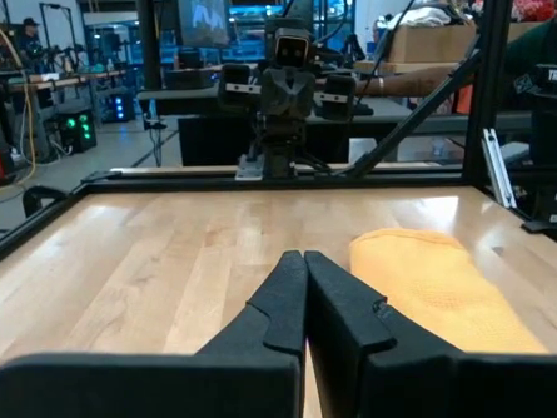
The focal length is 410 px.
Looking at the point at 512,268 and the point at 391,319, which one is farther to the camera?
the point at 512,268

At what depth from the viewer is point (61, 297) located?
0.474 metres

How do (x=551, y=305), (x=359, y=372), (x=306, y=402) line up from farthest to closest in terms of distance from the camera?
(x=551, y=305), (x=306, y=402), (x=359, y=372)

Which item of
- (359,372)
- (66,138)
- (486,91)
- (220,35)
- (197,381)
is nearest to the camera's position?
(197,381)

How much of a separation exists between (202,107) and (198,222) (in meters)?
0.587

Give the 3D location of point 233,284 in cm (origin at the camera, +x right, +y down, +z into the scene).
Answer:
(-5.6, 9.3, 49.9)

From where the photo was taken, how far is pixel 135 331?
41.5cm

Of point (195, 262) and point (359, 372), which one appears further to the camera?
point (195, 262)

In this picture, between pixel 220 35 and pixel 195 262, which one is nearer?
pixel 195 262

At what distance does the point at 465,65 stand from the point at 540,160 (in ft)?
0.997

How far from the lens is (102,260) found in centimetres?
55.9

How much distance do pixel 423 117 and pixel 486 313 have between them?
0.423 metres

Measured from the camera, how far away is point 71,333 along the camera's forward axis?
41.0 cm

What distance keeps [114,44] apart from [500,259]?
17.055ft

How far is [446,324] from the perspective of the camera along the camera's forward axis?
363mm

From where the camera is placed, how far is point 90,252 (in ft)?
1.918

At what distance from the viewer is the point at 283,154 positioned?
0.765 metres

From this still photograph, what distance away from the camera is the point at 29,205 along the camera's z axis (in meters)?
0.730

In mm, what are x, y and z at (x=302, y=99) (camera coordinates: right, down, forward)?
(34, -159, 590)

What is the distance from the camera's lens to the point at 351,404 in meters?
0.070

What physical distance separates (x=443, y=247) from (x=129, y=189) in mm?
615

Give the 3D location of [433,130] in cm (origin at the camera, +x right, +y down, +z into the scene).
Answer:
(40.1, -20.3, 105.7)

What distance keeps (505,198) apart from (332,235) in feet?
1.031
